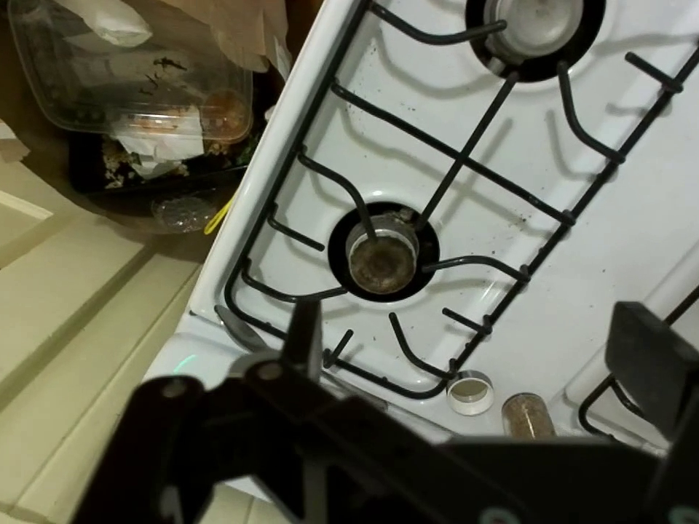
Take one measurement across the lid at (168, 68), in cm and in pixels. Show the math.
True span ≈ 23.0 cm
Endpoints: (21, 58), (250, 75)
Apparent span = √((250 − 21)² + (75 − 58)²) = 230 px
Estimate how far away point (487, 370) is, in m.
0.512
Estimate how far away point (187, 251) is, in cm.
77.8
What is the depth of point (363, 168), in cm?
45.1
